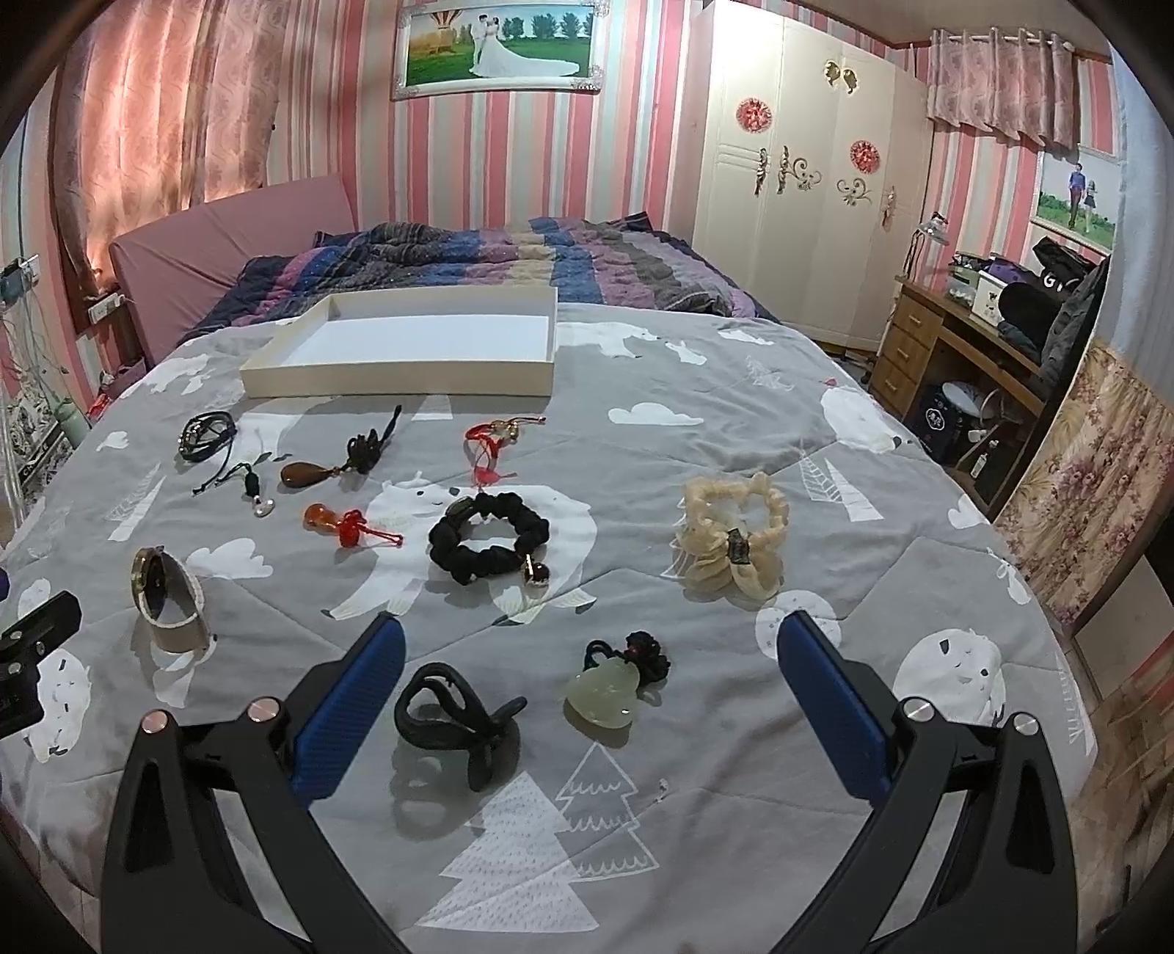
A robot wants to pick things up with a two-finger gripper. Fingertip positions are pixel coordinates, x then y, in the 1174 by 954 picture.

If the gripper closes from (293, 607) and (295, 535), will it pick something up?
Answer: No

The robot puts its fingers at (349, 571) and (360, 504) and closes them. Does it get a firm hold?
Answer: Yes

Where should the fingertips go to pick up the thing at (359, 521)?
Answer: [[323, 539], [401, 529]]

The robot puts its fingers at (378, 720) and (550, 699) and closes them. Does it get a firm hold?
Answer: Yes

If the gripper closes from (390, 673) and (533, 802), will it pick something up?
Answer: Yes

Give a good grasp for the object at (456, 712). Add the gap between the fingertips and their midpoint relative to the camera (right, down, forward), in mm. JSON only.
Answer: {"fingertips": [[389, 757], [539, 684]], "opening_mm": 77, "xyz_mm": [-53, 104, 171]}

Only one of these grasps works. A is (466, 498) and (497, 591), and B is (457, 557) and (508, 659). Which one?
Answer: A

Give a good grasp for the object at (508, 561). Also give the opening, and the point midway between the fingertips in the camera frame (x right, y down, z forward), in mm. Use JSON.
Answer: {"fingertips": [[415, 542], [566, 542]], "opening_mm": 89, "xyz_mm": [-57, 35, 256]}

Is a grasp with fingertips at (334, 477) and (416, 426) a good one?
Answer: Yes

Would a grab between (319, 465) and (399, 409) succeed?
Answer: No

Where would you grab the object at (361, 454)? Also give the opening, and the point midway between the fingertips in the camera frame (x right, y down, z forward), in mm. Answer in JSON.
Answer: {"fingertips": [[362, 432], [379, 484]], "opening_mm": 71, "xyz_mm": [-161, -19, 306]}

